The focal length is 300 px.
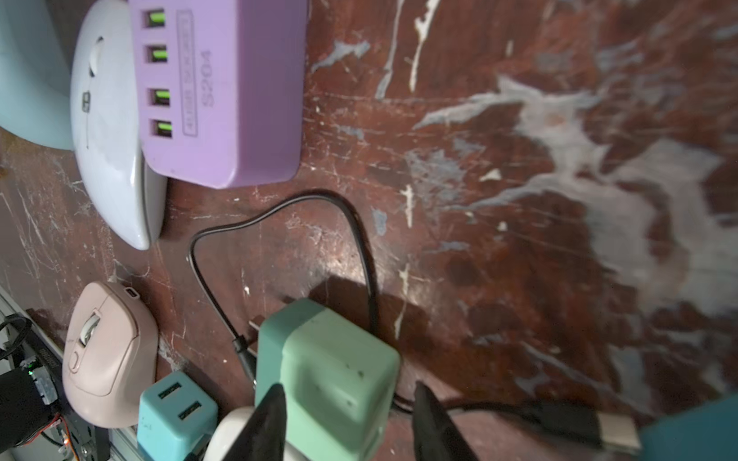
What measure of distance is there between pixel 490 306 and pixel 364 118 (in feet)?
0.223

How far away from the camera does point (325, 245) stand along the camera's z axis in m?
0.117

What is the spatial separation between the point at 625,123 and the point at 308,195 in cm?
9.2

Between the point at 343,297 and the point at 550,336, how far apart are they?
0.068 meters

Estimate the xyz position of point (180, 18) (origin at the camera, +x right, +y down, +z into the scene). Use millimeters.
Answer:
(-55, -58, 84)

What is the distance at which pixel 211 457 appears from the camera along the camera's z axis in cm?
14.4

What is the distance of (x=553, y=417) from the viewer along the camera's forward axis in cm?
8.9

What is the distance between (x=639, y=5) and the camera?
0.069 meters

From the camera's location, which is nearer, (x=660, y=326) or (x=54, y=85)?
(x=660, y=326)

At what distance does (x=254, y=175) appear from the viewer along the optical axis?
0.309ft

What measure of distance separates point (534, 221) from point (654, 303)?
0.102 ft

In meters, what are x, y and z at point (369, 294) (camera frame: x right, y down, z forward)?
(0.000, 0.022, 0.112)

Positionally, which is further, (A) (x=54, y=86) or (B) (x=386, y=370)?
(A) (x=54, y=86)

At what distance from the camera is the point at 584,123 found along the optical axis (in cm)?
7.7

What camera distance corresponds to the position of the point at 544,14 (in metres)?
0.075

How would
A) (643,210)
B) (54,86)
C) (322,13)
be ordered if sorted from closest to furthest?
(643,210) < (322,13) < (54,86)

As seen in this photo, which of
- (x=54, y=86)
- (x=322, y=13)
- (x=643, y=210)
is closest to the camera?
(x=643, y=210)

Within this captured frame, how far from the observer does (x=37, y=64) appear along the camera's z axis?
0.448 ft

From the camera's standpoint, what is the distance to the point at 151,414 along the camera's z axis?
15.9 cm

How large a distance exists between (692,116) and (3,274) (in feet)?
1.822

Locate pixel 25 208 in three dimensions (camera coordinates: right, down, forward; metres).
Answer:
(-0.308, -0.018, 0.248)

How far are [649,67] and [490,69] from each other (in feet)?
0.105

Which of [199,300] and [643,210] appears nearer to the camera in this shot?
[643,210]
